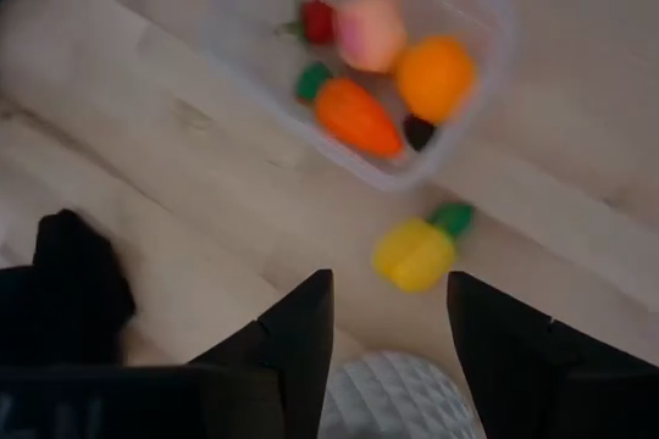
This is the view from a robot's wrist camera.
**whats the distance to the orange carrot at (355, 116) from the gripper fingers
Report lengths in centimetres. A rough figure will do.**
18 centimeters.

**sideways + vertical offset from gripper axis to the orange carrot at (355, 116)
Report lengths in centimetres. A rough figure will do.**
1 centimeter to the left, 3 centimeters up.

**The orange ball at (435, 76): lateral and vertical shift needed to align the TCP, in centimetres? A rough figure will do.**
4 centimeters to the right, 6 centimeters up.

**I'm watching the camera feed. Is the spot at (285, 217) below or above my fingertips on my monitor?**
The spot at (285, 217) appears above the fingertips in the photo.

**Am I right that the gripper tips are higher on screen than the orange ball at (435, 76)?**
No.

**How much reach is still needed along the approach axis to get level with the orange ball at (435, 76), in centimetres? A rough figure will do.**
16 centimeters.

